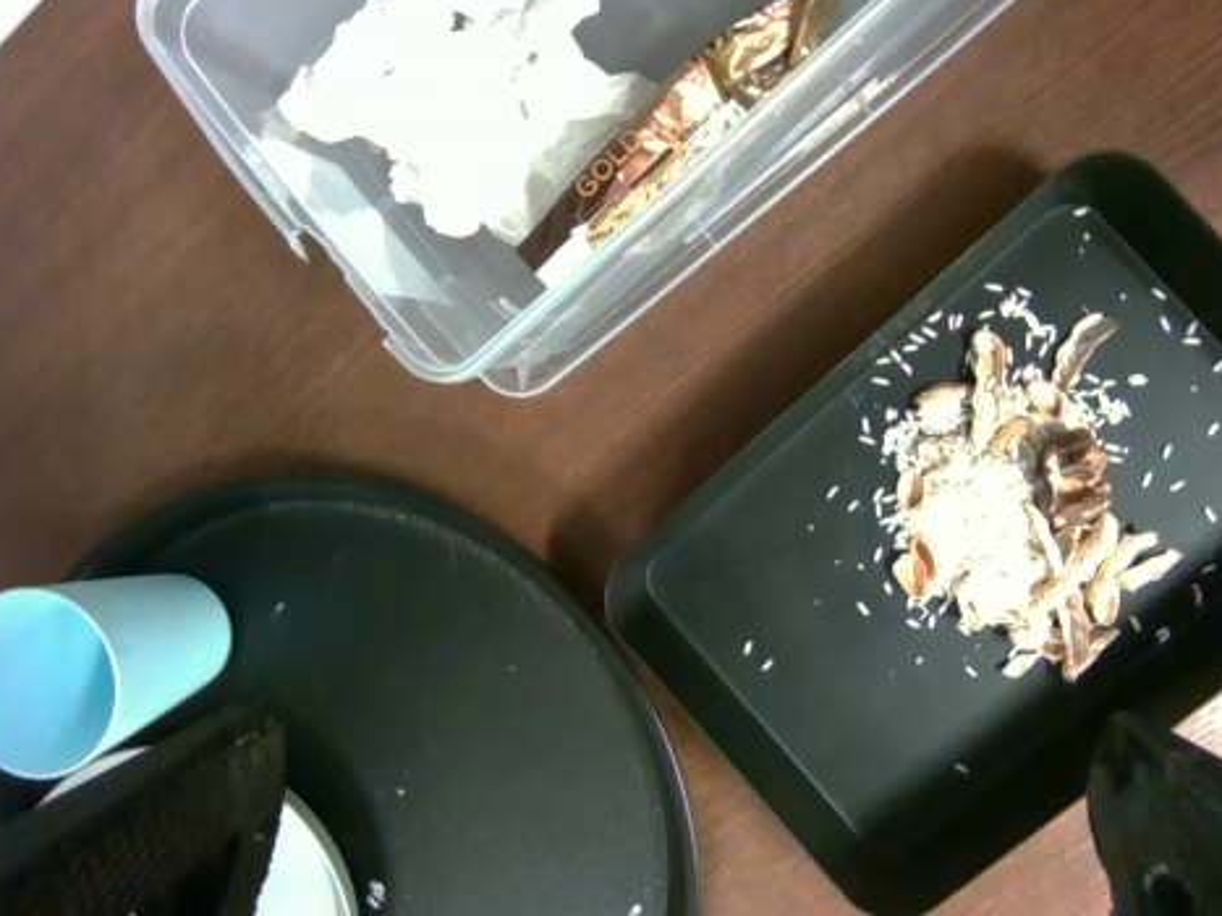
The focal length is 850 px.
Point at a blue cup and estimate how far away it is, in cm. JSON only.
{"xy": [79, 655], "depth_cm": 37.1}
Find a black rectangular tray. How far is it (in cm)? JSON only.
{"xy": [911, 757], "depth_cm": 36.8}
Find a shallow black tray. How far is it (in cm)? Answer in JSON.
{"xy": [482, 768], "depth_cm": 39.7}
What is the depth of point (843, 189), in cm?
36.6
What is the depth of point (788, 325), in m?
0.372
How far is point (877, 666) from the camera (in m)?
0.369
